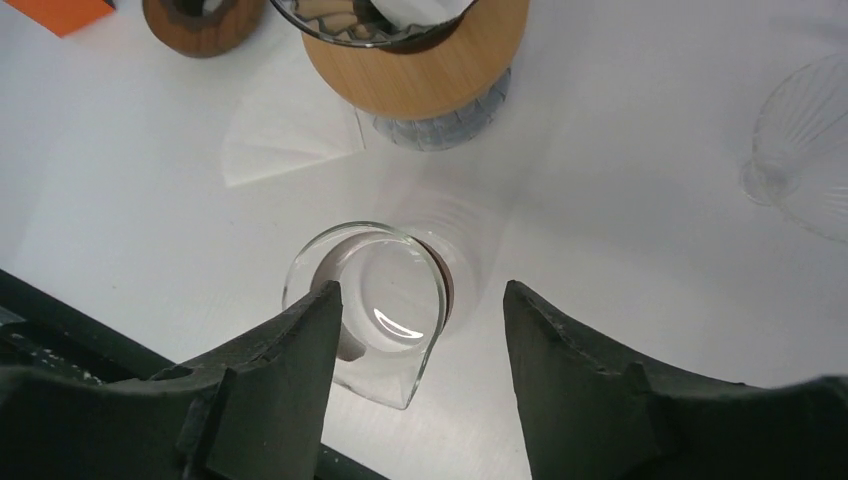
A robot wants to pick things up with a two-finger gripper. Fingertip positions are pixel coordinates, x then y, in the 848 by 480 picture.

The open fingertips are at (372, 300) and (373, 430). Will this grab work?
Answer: Yes

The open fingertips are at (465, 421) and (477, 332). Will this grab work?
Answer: No

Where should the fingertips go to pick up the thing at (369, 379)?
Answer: [[388, 427], [395, 308]]

